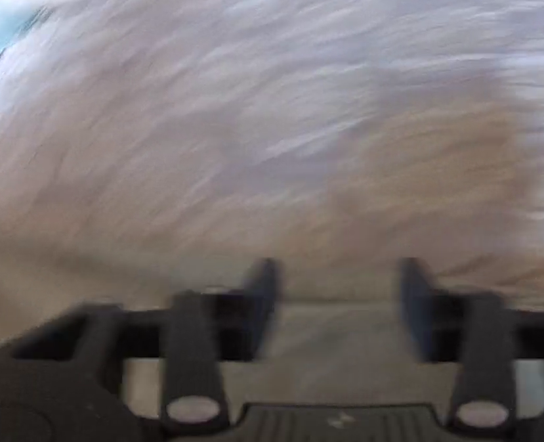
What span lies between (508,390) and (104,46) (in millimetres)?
700

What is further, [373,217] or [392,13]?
[392,13]

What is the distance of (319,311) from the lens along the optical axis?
23.6 centimetres

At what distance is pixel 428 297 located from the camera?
98 mm

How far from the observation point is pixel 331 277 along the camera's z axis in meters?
0.247

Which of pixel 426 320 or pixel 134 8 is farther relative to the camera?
pixel 134 8

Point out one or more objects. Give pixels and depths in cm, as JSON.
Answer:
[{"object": "bedspread", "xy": [381, 28], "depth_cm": 39.9}]

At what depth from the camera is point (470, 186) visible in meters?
0.251

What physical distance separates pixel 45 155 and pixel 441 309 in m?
0.482

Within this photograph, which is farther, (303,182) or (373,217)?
(303,182)

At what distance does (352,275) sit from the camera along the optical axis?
0.798 ft

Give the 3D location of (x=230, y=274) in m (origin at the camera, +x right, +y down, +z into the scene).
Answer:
(-0.024, 0.030, 0.276)

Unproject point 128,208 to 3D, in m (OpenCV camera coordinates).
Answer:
(-0.107, -0.007, 0.358)

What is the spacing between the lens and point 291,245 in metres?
0.274

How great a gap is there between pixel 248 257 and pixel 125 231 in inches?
4.32

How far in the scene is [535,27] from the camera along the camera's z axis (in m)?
0.319

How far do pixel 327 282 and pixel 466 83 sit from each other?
0.174 metres

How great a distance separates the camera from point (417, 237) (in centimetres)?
24.4
